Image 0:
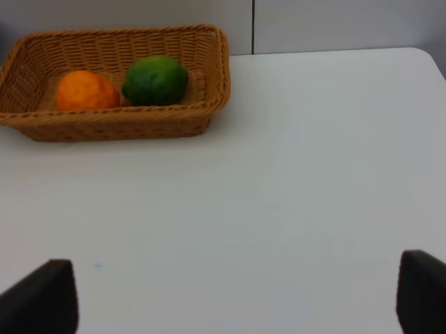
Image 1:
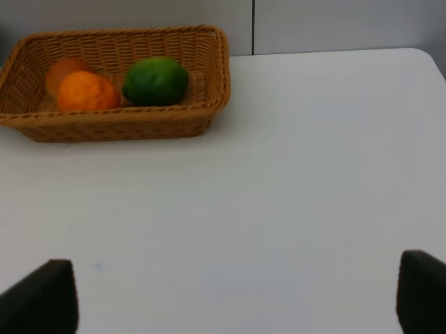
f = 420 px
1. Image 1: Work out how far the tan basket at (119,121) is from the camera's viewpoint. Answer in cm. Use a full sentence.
Measured from the camera, the tan basket at (119,121) is 49 cm away.
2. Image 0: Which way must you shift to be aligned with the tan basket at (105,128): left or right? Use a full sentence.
Aligning the TCP with the tan basket at (105,128) requires a shift to the left.
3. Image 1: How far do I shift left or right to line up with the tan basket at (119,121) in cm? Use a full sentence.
The left/right gap between the gripper fingers and the tan basket at (119,121) measures 11 cm left.
